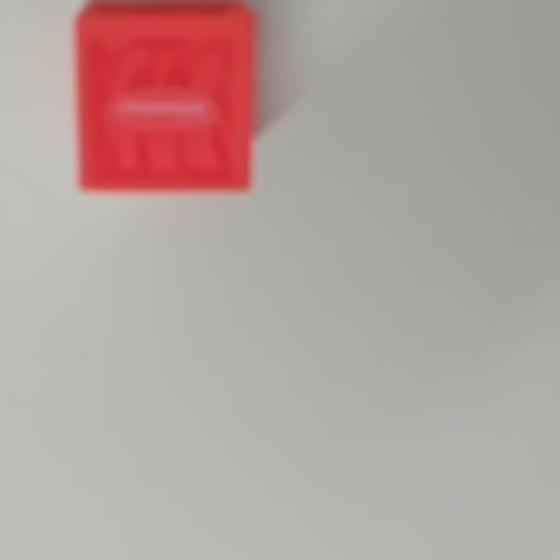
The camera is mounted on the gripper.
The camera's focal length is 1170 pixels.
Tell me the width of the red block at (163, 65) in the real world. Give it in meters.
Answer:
around 0.053m
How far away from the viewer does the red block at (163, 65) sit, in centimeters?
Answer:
around 35.2cm
